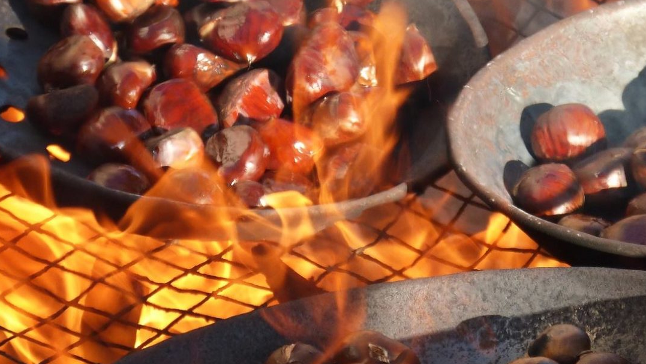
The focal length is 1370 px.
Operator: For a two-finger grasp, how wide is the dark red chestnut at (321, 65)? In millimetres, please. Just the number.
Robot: 27
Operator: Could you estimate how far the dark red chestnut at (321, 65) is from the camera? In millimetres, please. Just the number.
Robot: 571
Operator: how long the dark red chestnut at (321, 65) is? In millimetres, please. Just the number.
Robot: 40
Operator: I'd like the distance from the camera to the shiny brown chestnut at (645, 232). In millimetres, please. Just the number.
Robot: 478
